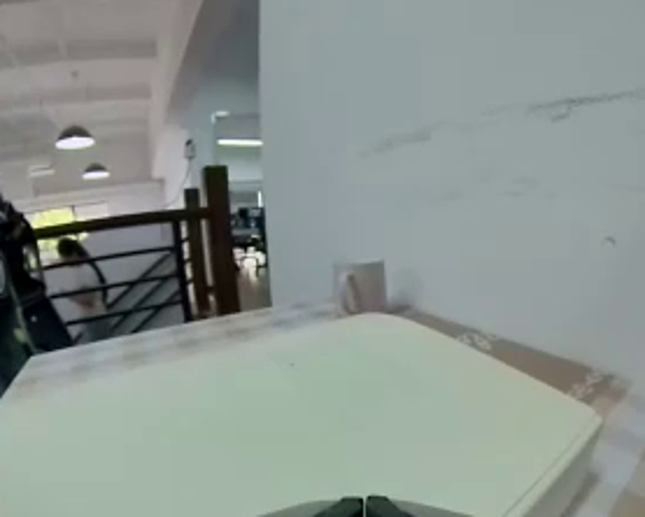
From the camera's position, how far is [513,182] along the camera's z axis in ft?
1.307

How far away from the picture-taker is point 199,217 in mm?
2004

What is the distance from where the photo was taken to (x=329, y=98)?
771mm

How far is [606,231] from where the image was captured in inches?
11.77

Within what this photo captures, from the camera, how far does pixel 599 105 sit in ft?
0.969

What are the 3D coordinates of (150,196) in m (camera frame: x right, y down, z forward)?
(-2.546, -0.969, 5.074)

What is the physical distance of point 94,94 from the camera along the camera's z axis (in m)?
4.533

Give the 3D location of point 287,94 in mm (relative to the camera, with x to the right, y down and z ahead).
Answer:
(-98, -450, 951)

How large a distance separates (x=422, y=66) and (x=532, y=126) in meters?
0.223

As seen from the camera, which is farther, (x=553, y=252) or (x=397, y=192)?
(x=397, y=192)

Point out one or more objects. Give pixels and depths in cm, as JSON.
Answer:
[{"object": "railing", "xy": [217, 241], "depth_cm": 202.3}]

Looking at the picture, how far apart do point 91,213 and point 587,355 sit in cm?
594.0

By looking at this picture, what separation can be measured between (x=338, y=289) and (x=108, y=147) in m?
5.538

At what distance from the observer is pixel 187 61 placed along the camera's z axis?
8.142 feet

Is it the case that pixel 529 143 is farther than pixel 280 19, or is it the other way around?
pixel 280 19

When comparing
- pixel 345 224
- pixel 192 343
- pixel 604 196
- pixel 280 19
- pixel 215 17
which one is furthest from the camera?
pixel 215 17

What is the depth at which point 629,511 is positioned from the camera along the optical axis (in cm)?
12.4

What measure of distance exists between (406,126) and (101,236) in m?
1.956
